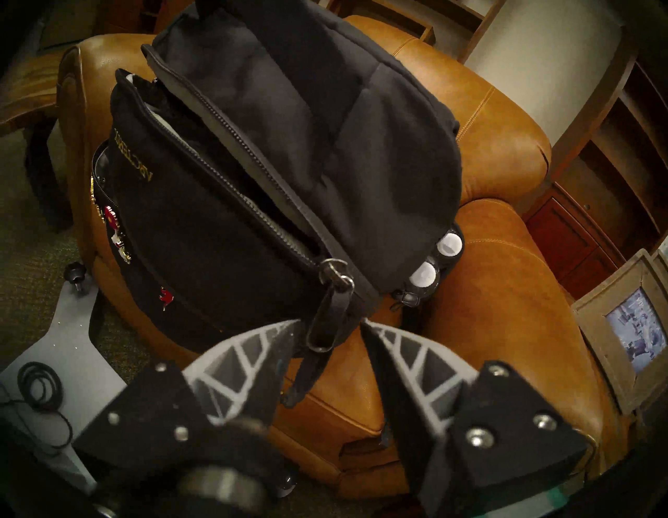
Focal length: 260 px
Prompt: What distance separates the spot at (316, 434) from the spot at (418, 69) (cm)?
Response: 87.0 centimeters.

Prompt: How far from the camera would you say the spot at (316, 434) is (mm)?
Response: 315 millimeters.

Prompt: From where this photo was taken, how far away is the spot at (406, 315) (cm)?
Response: 42.2 centimeters.

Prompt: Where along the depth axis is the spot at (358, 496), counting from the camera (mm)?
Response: 425 millimeters.

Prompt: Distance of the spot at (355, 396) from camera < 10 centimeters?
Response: No.

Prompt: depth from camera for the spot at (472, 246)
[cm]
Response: 46.4 centimeters.

